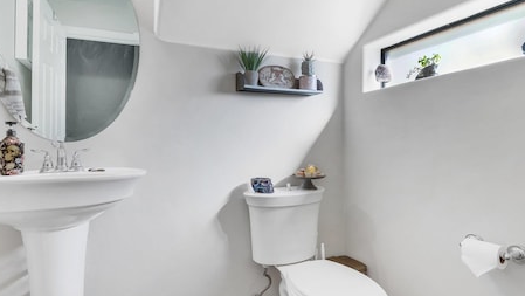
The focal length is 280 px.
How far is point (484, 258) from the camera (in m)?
1.15
